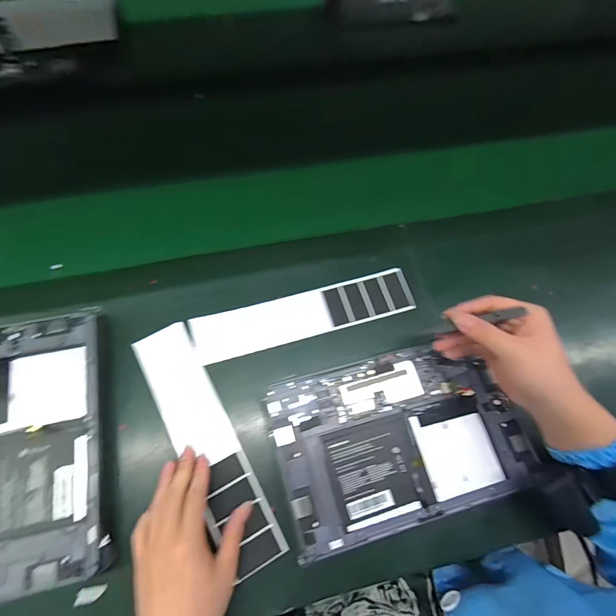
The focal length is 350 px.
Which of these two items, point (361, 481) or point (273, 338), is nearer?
point (361, 481)

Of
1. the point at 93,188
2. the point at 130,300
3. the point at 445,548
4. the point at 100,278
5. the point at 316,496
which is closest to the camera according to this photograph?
the point at 316,496

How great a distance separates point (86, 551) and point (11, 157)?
0.587 metres

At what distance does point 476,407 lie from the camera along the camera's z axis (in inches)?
15.03

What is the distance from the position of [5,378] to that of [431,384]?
453mm

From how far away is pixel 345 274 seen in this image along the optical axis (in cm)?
46.6

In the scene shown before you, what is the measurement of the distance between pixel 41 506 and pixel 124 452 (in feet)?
0.255

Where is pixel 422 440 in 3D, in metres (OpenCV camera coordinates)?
(0.119, 0.138, 0.362)

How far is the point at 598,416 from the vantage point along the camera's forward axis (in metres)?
0.320

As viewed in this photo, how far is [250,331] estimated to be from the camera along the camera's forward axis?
0.421 meters

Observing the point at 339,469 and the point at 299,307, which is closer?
the point at 339,469

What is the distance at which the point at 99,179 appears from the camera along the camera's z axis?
565 millimetres

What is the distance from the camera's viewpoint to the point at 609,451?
302mm

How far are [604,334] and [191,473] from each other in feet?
1.738

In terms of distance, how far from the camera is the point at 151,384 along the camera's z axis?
1.261 feet

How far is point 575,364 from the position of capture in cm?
44.1

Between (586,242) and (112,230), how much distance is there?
75.6 centimetres

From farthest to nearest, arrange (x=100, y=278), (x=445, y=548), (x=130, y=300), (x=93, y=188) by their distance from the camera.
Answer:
(x=93, y=188)
(x=100, y=278)
(x=130, y=300)
(x=445, y=548)

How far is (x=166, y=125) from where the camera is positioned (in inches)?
22.98

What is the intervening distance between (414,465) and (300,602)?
0.577 ft

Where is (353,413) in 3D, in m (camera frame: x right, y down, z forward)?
(0.048, 0.112, 0.367)

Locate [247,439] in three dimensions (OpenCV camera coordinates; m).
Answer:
(-0.066, 0.143, 0.375)

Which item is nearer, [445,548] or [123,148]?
[445,548]
